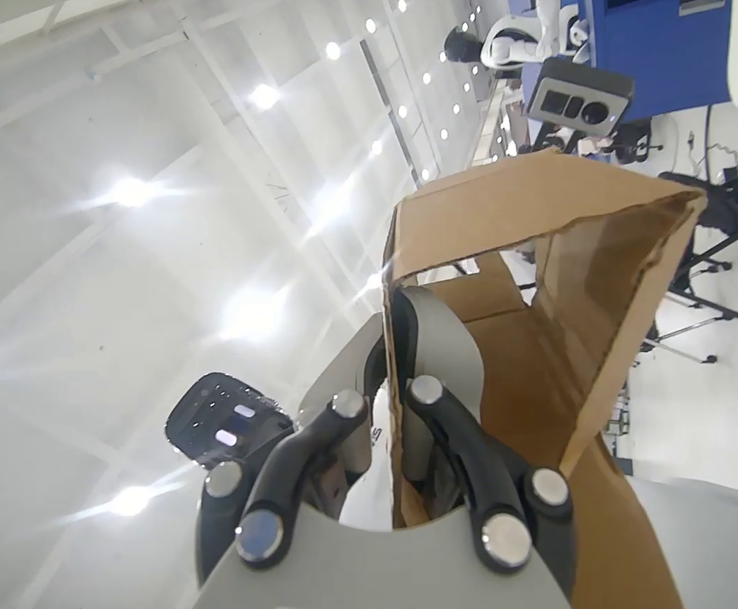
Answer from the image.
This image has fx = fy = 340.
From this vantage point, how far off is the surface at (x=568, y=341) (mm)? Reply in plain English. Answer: The depth is 146 mm.
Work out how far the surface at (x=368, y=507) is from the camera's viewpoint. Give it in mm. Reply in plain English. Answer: That's 418 mm.
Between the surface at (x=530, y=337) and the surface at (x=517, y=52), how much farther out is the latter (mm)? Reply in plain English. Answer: 1383 mm.
